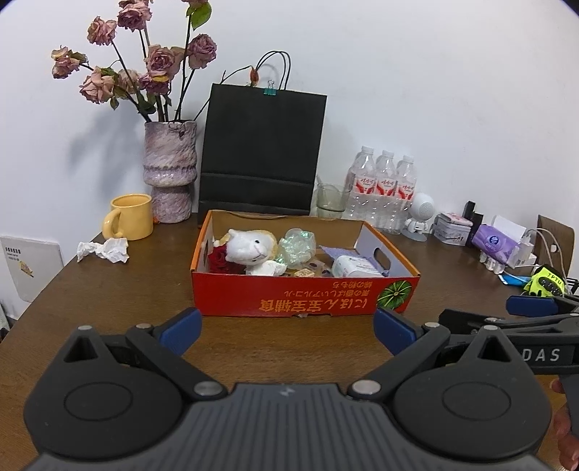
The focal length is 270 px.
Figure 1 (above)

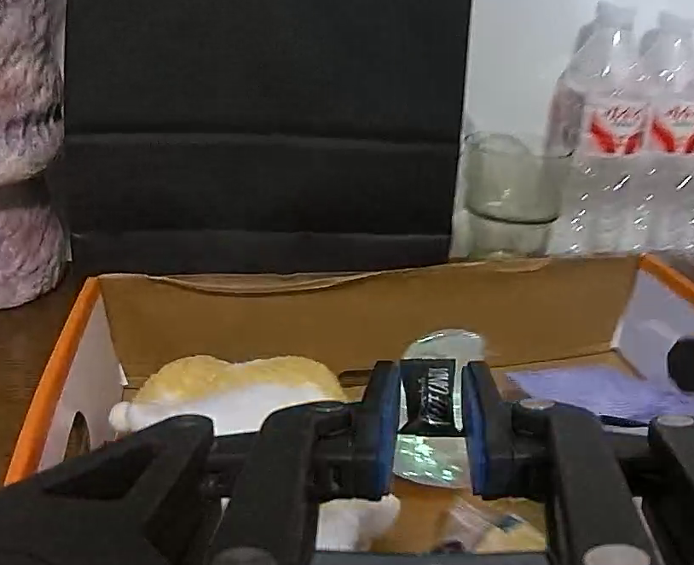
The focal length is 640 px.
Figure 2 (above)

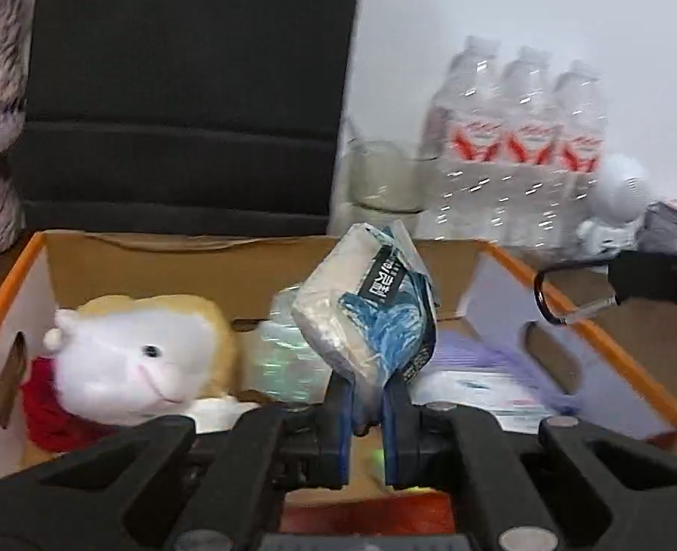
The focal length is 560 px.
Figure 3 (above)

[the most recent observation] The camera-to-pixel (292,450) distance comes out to 9.9 centimetres.
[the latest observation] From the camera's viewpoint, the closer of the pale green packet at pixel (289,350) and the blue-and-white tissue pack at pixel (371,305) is the blue-and-white tissue pack.
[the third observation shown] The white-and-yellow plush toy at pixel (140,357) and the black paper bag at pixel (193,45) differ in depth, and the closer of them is the white-and-yellow plush toy.
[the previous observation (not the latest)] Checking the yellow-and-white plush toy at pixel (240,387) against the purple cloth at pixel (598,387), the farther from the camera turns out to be the purple cloth.
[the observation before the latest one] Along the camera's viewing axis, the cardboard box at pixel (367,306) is 35.0 centimetres out.
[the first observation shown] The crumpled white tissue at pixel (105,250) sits 42.3 centimetres from the camera.
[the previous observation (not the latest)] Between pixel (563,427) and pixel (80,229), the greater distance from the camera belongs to pixel (80,229).
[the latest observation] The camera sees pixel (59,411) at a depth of 23.7 centimetres.
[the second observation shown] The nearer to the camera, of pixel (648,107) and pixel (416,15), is pixel (416,15).
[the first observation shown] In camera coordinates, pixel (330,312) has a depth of 37.4 centimetres.
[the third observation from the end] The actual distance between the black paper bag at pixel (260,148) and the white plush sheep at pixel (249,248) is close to 27.2 centimetres.
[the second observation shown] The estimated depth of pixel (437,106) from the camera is 37.6 centimetres.
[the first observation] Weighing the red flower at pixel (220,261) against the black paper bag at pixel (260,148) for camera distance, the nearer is the red flower.
